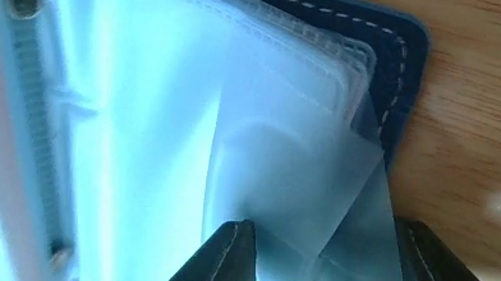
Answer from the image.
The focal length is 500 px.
Q: State the lateral offset of the card holder at x=407, y=54 with respect to the gripper tips. Measure in millimetres.
A: Right: 13 millimeters.
Q: How long is a straight line from the fingertips to the translucent sleeve at x=311, y=215? Measure in millimetres.
A: 11 millimeters.
Q: Should the arm shift up or down, in the image from its camera, to be aimed at the card holder at x=407, y=54?
[A] up
[B] down
A: A
Q: The card holder at x=407, y=54 — depth?
[A] 80 millimeters
[B] 165 millimeters
[C] 342 millimeters
[D] 709 millimeters
A: A
